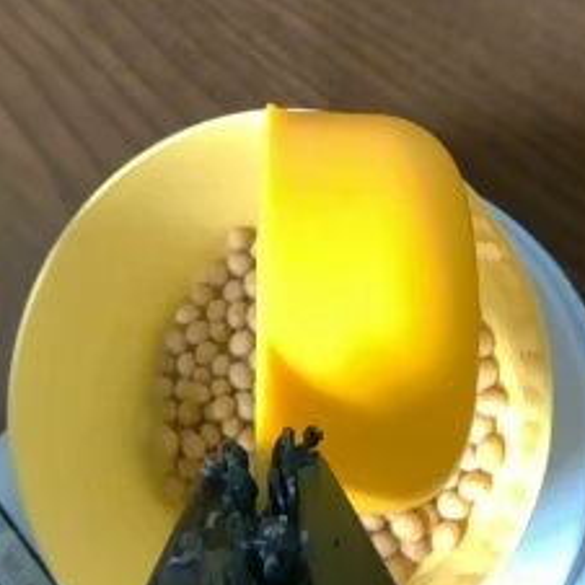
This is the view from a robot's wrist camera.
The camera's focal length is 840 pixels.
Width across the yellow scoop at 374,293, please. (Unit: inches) 1.2 inches.
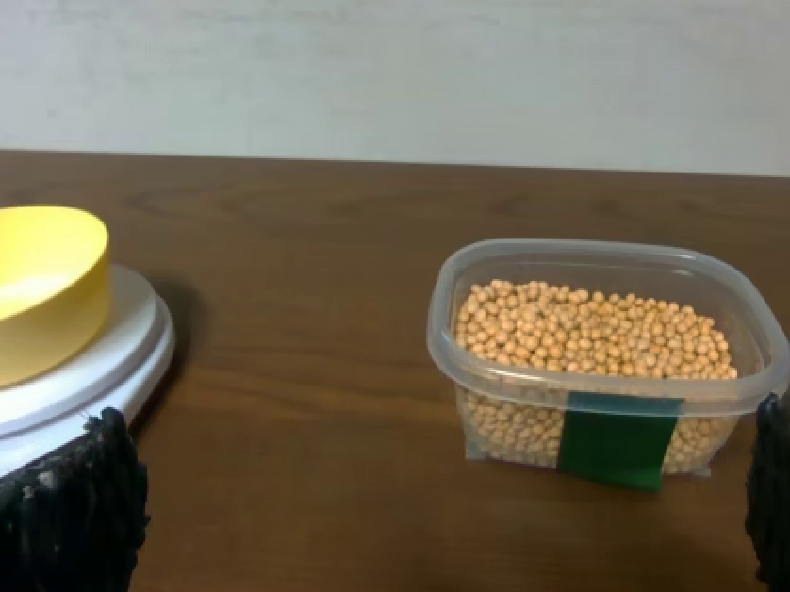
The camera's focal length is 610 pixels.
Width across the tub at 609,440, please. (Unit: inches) 6.1 inches.
